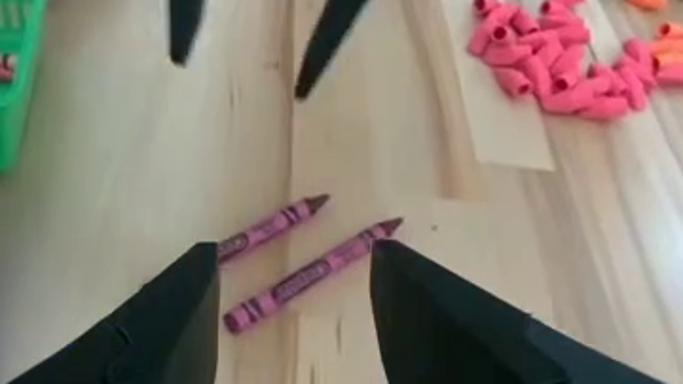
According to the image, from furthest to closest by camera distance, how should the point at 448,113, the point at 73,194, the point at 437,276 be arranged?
the point at 448,113, the point at 73,194, the point at 437,276

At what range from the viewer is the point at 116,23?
318 millimetres

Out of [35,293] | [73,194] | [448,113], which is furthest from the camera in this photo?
[448,113]

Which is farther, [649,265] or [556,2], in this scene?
[556,2]

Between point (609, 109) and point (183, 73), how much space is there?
23.0cm

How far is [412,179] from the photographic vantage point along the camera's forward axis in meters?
0.30

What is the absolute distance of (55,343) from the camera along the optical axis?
0.21 m

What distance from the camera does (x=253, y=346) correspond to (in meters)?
0.23

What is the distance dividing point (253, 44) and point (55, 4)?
11.2 centimetres

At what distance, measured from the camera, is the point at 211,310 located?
0.08 meters

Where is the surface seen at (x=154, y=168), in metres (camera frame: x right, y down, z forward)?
(-0.085, -0.011, 0.268)

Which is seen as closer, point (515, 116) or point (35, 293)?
point (35, 293)

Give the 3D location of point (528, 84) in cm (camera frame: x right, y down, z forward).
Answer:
(9.9, -5.8, 34.8)

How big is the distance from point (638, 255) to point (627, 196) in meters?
0.04

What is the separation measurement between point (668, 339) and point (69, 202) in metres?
0.26

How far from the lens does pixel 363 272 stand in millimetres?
264

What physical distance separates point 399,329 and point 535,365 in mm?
29

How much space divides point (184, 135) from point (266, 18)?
103mm

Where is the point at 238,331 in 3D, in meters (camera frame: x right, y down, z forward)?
(-0.040, 0.053, 0.233)

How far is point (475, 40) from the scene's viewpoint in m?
0.37

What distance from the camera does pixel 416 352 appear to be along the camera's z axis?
0.292 feet

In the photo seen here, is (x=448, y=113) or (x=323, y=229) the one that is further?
(x=448, y=113)

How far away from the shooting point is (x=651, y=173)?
34.3cm
